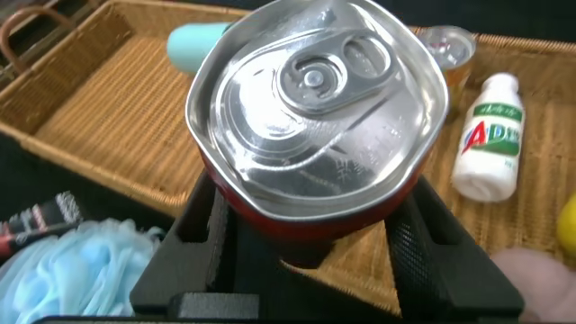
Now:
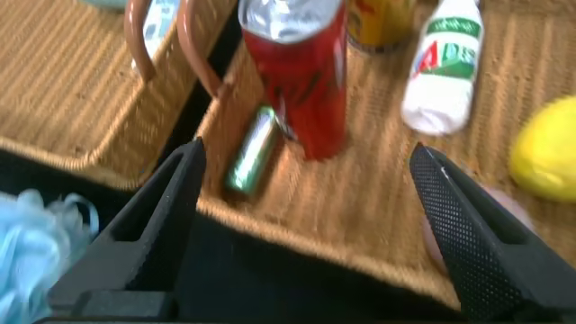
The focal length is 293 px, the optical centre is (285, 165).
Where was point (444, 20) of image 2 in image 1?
[489, 105]
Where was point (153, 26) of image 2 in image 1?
hidden
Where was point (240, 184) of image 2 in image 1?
hidden
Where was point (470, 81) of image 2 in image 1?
[515, 158]
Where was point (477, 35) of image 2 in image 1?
[519, 119]
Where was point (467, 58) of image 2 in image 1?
[511, 139]
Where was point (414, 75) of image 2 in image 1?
[463, 149]
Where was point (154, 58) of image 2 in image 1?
hidden
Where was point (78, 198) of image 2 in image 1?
[160, 231]
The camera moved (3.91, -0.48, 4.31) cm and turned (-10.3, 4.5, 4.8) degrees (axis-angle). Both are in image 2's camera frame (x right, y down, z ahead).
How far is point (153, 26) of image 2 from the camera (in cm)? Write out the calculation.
Match in image 1: hidden, so can't triangulate
Depth by eye ~ 31.8 cm
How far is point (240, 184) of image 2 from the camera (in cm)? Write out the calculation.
Match in image 1: hidden, so can't triangulate
Depth by eye ~ 25.0 cm
